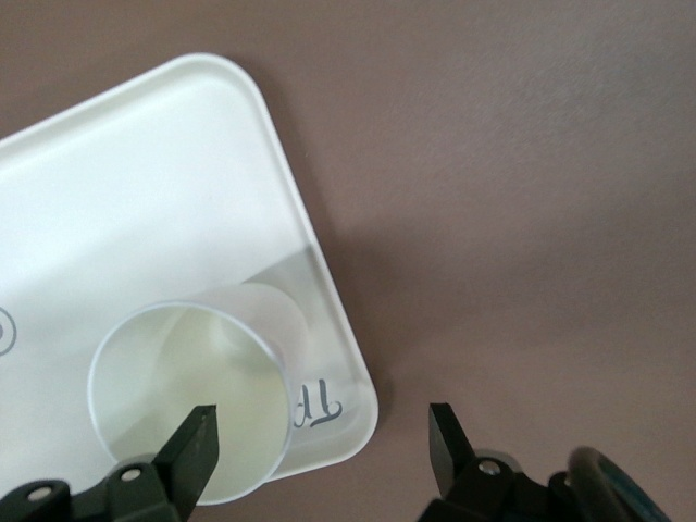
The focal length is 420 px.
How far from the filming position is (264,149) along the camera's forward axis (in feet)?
0.672

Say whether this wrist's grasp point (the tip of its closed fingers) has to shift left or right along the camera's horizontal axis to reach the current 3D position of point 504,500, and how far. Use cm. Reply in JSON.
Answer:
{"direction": "right", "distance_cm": 4.6}

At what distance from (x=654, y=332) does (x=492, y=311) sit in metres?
0.081

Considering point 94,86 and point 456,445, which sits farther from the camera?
point 94,86

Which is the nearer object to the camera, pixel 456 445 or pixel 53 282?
pixel 456 445

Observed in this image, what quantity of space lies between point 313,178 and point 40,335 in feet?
0.592

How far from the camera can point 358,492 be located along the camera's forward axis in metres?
0.239

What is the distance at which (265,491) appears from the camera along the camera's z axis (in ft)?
0.802

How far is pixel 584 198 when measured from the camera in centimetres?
20.3

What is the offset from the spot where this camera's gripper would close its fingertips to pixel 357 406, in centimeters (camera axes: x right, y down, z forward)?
(1.4, 1.6, 5.9)

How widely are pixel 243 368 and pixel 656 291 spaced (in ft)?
0.699

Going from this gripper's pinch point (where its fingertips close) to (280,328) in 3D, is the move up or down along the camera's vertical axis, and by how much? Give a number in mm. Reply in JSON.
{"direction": "up", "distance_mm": 32}

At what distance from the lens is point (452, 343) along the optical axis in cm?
22.0

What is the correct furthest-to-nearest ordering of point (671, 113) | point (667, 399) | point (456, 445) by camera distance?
point (667, 399)
point (671, 113)
point (456, 445)

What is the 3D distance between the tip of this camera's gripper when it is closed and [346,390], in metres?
0.059

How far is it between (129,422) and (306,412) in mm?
90

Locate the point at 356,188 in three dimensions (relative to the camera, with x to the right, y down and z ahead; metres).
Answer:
(0.003, -0.037, 0.212)

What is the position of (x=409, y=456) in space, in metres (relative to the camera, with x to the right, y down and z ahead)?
(0.033, 0.107, 0.232)

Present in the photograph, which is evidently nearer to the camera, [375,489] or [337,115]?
[337,115]

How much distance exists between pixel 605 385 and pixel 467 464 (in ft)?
0.478

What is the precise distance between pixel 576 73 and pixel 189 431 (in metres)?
0.219

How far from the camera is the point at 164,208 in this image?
0.215m

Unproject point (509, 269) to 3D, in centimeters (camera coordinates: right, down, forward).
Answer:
(8.0, 0.3, 21.1)

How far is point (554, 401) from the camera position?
0.721 ft

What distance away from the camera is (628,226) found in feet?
0.665

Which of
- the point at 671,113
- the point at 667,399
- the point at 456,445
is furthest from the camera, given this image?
the point at 667,399

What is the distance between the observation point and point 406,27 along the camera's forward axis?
198mm
